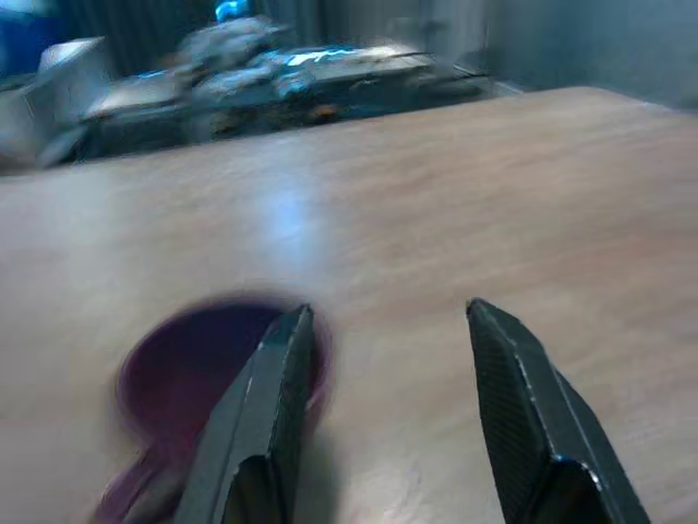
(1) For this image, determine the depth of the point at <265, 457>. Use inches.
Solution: Roughly 2.6 inches
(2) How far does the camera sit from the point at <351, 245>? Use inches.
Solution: Roughly 14.4 inches
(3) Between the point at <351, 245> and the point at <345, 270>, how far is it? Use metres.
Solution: Roughly 0.036 metres
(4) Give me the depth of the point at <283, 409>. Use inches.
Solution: Roughly 2.9 inches
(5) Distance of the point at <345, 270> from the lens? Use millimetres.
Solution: Roughly 336 millimetres
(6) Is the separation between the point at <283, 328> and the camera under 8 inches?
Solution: Yes
